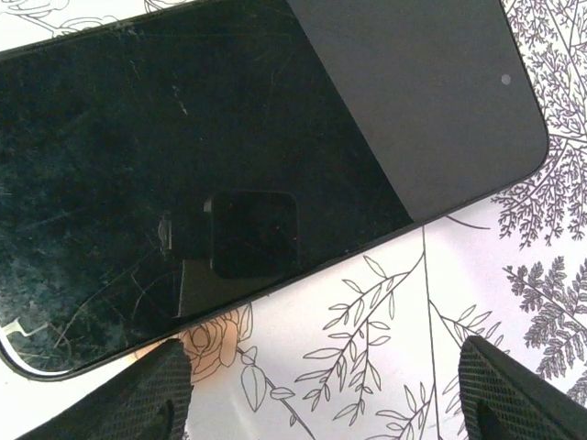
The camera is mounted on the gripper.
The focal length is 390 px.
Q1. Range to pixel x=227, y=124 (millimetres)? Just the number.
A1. 95

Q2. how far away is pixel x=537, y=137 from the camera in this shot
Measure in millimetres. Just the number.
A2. 109

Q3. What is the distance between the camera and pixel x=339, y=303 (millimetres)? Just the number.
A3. 107

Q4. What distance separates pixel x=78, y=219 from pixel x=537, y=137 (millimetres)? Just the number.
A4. 121

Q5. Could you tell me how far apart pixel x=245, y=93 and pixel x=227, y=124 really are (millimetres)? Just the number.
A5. 9

